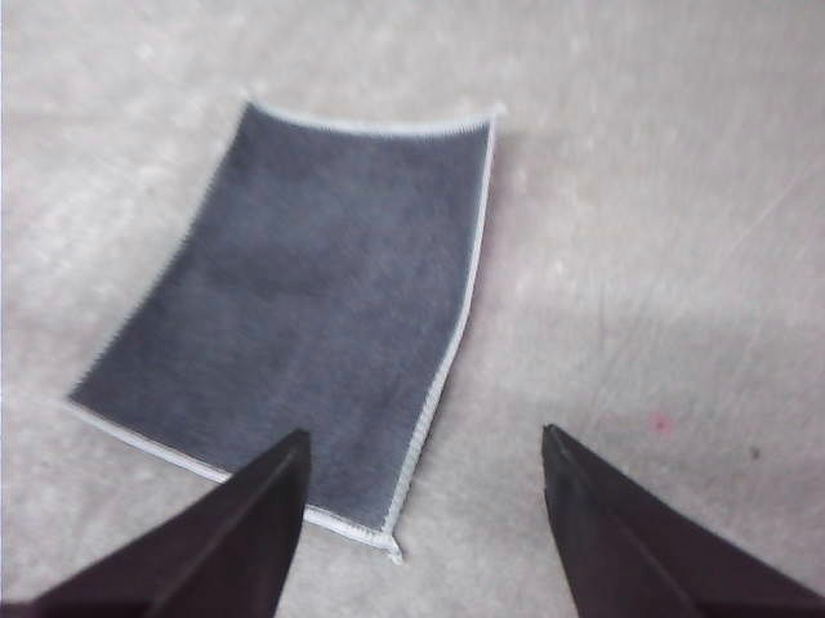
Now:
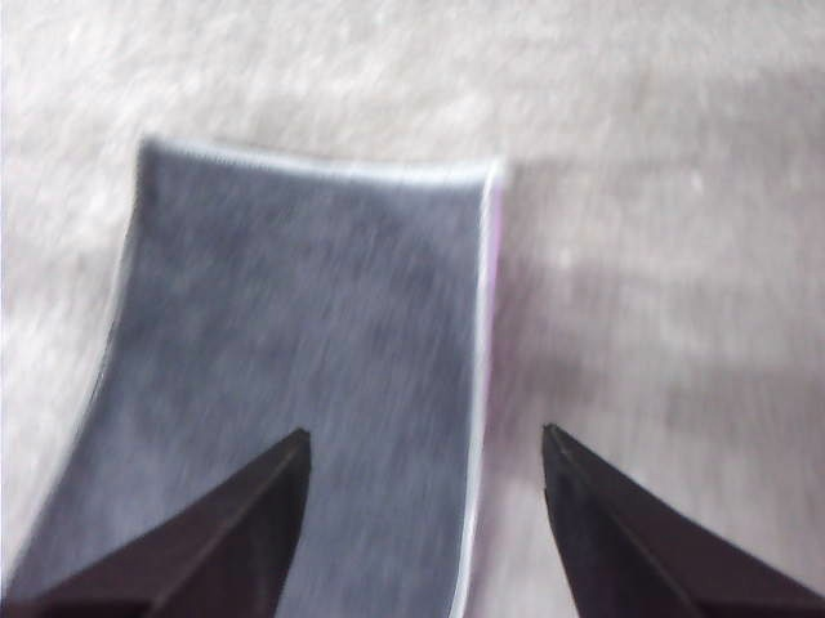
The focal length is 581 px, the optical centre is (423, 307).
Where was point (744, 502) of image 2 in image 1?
[610, 268]
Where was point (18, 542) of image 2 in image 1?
[70, 375]
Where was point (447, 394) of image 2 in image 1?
[450, 241]
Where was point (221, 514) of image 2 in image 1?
on the gripper
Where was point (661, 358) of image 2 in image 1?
[572, 214]
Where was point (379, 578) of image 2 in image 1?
[403, 337]
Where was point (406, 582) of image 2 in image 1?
[422, 335]
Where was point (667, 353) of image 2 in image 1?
[574, 211]
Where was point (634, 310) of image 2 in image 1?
[558, 194]
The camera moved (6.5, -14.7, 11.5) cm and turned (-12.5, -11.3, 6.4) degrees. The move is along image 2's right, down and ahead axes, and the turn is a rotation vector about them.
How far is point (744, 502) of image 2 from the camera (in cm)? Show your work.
Same point in image 1: (610, 268)
Lens distortion: small
With the camera's turn undone = (610, 268) rotated by (12.5, 11.3, -6.4) degrees = (745, 96)
Shift in y = 96 - 502 = -406 px
Pixels from centre = 96 - 307 = -211 px
Depth = (focal length * move down - pixels from centre * move ahead) / shift = (581 * (-14.7) - (-211) * 11.5) / (-406) = (-8540.7 - (-2426.5)) / (-406) = -6114.2 / (-406) = 15.1 cm
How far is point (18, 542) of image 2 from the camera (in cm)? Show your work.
Same point in image 1: (70, 375)
Lens distortion: small
With the camera's turn undone = (70, 375) rotated by (12.5, 11.3, -6.4) degrees = (216, 276)
Shift in y = 276 - 542 = -266 px
Pixels from centre = 276 - 307 = -31 px
Depth = (focal length * move down - pixels from centre * move ahead) / shift = (581 * (-14.7) - (-31) * 11.5) / (-266) = (-8540.7 - (-356.5)) / (-266) = -8184.2 / (-266) = 30.8 cm
